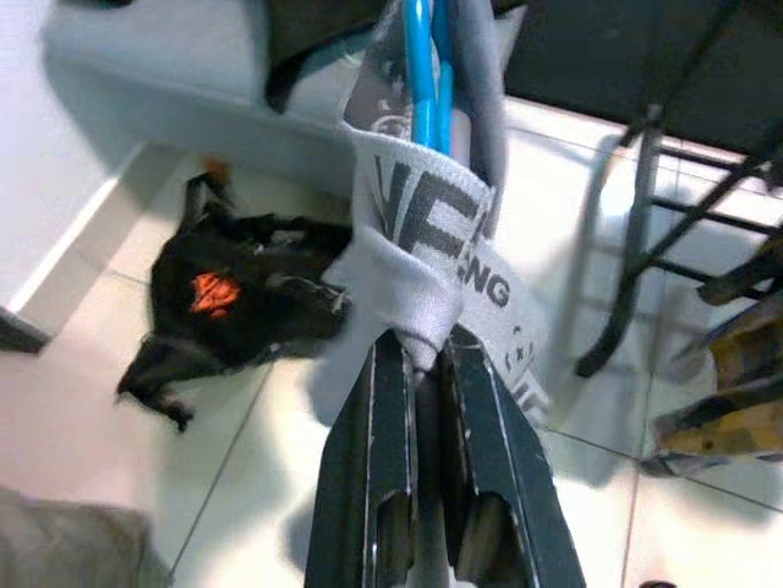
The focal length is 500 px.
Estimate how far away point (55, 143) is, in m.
0.740
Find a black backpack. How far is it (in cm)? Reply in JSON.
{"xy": [240, 294], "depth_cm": 80.6}
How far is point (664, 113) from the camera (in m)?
0.891
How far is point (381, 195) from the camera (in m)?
0.093
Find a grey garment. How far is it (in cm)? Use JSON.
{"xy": [55, 544], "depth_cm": 52.7}
